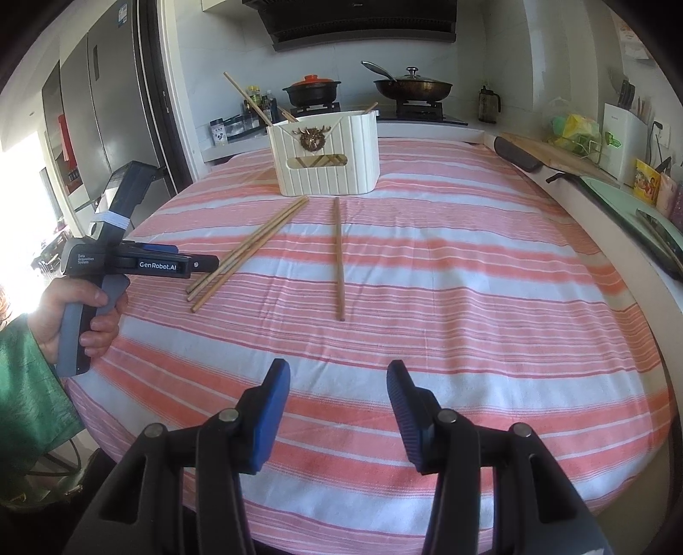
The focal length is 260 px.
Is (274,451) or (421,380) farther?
(421,380)

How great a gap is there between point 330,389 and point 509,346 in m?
0.14

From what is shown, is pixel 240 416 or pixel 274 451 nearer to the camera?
pixel 240 416

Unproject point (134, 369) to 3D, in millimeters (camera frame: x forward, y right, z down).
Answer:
(177, -182, 67)

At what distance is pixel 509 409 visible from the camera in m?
0.13

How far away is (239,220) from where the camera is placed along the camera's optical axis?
37.1cm

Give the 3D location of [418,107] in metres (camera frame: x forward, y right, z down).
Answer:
(0.787, 0.316, -0.725)

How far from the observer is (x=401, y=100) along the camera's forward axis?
2.624 feet

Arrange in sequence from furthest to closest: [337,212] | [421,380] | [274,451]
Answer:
[337,212], [421,380], [274,451]

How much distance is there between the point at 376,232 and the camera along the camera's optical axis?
0.967 feet

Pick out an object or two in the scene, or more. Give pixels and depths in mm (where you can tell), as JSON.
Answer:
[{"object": "single chopstick", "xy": [339, 255], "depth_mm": 265}, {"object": "pot", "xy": [311, 92], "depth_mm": 822}, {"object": "holder", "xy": [324, 154], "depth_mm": 344}, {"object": "red-and-white striped cloth", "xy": [469, 278], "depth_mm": 220}, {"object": "cutting board", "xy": [550, 155]}, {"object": "pan", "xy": [412, 87], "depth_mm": 703}]

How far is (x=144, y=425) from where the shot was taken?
13.8 cm

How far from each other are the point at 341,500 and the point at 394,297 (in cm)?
15.9

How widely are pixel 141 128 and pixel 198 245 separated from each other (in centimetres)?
95.0

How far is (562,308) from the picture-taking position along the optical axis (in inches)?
6.90

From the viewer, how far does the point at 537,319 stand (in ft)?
0.57

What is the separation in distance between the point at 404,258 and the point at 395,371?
0.17 m

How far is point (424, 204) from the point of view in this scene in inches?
13.34
